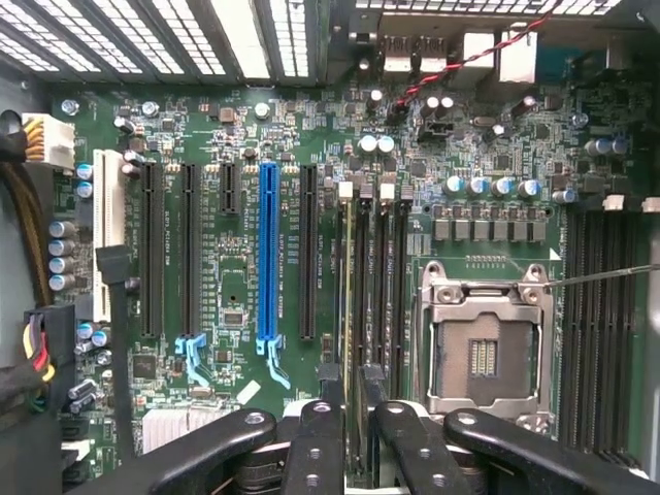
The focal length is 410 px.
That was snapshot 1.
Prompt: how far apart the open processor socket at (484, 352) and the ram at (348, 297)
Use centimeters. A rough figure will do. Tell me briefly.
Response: Around 8 cm, point to point.

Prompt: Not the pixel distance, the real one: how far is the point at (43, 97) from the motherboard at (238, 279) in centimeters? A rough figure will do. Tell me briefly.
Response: Roughly 14 cm.

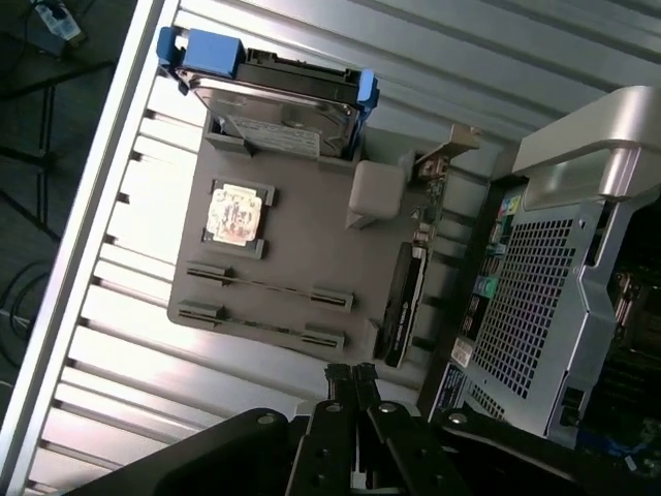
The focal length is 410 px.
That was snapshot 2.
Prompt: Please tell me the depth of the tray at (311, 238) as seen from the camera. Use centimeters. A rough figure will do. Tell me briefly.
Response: Looks like 36 cm.

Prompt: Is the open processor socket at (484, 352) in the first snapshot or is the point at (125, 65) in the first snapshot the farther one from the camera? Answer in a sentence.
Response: The open processor socket at (484, 352) in the first snapshot, it's more distant.

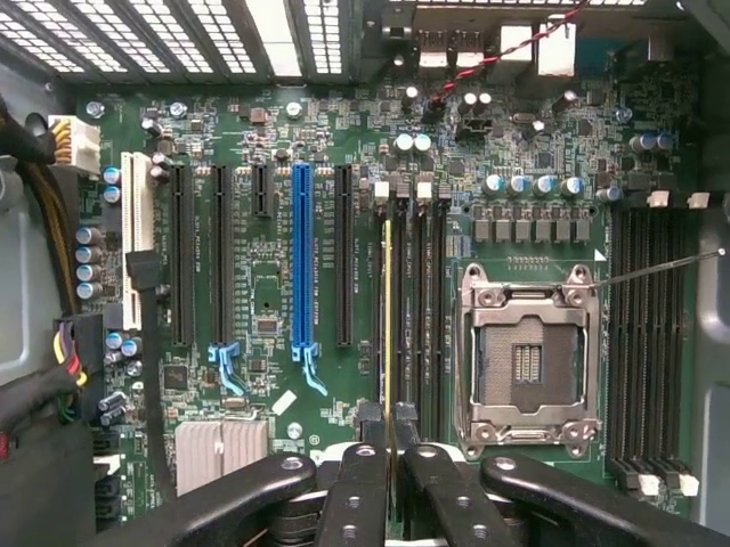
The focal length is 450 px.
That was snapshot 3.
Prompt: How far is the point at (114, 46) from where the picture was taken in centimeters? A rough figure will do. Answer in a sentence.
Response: It's about 19 cm away.

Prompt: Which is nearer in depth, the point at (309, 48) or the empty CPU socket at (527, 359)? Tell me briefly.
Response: The point at (309, 48), it seems.

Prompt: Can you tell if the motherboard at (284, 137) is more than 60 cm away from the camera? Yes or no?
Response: no

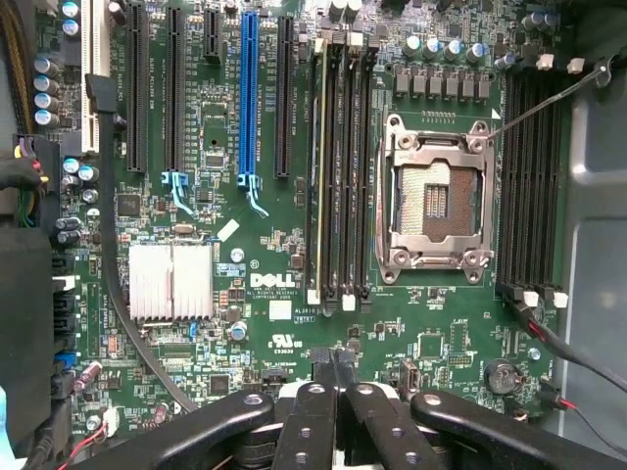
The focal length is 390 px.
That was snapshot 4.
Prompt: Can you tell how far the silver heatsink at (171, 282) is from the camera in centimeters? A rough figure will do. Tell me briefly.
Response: Roughly 22 cm.

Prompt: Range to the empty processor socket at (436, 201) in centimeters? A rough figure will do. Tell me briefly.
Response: Somewhere near 24 cm.

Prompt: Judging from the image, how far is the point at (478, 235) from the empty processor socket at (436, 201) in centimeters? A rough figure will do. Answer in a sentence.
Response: I'd say 3 cm.

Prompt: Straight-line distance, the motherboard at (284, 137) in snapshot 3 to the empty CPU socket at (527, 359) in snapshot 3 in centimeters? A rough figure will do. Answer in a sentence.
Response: My estimate is 17 cm.

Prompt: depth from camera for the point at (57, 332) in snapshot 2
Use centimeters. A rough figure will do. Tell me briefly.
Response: About 37 cm.

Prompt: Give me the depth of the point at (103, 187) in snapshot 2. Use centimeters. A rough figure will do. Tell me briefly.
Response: 37 cm.

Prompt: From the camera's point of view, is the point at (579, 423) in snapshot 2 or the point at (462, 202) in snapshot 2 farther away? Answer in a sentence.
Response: I'd go with the point at (462, 202) in snapshot 2.

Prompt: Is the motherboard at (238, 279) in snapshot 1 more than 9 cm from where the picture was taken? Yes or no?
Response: yes

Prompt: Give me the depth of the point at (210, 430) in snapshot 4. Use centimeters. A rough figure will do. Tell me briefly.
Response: 9 cm.

